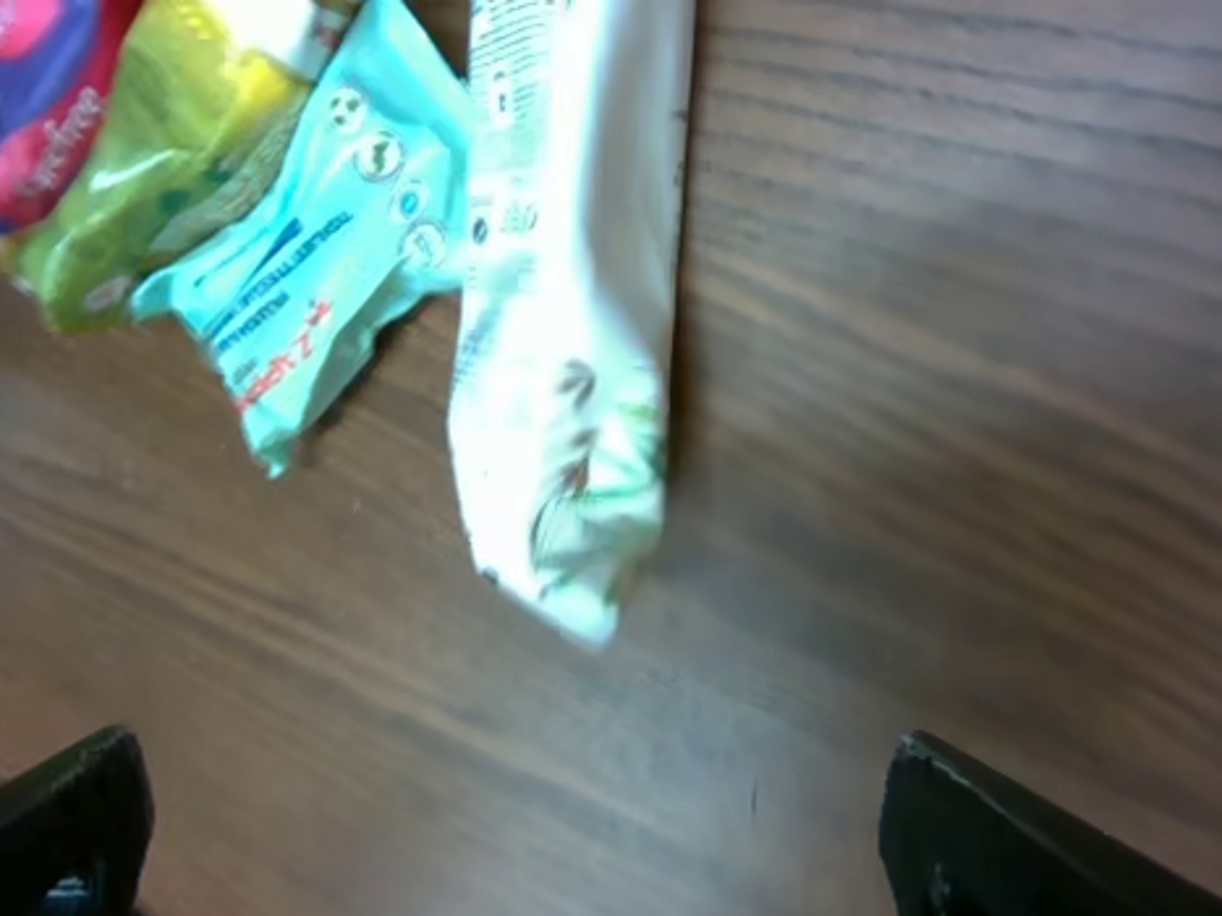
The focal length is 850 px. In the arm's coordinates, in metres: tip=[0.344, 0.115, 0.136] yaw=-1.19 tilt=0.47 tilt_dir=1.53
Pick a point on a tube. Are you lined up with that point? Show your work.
Tube: pixel (571, 312)
Where the gripper would land: (751, 477)
Gap right in the picture ≈ -0.035 m
Gap up in the picture ≈ 0.044 m
Picture right, in the arm's axes = (cos(yaw), sin(yaw)) = (cos(-1.19), sin(-1.19)) = (0.372, -0.928)
Picture up, in the arm's axes = (-sin(yaw), cos(yaw)) = (0.928, 0.372)
Move = gap right × picture right + gap up × picture up = -0.035 × (0.372, -0.928) + 0.044 × (0.928, 0.372) = (0.028, 0.049) m
Goal = tip + move = (0.344, 0.115) + (0.028, 0.049) = (0.372, 0.164) m
Distance to move = √(0.028² + 0.049²) = 0.056 m
Lined up (within 0.02 m)? 0.056 ≥ 0.02, so no
